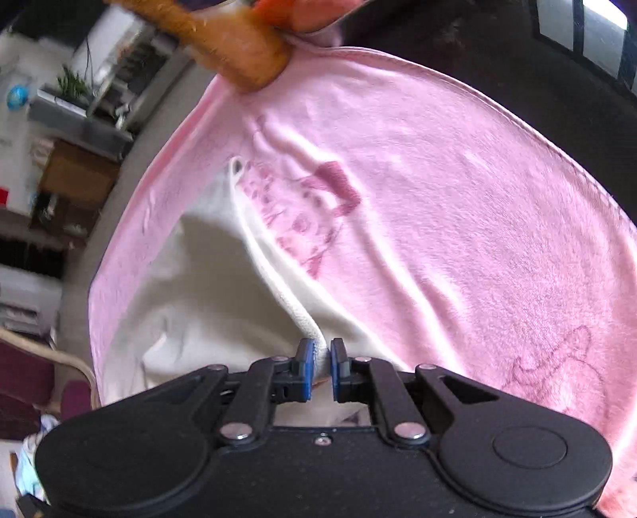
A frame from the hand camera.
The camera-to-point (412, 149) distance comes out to 0.185 m.
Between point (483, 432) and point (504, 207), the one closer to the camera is point (483, 432).
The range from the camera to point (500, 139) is 0.150 m.
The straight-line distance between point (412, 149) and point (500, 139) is 0.062 m.
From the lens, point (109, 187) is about 1.705 m away.
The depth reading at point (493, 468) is 0.040 m.
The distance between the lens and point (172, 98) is 1.679 m.
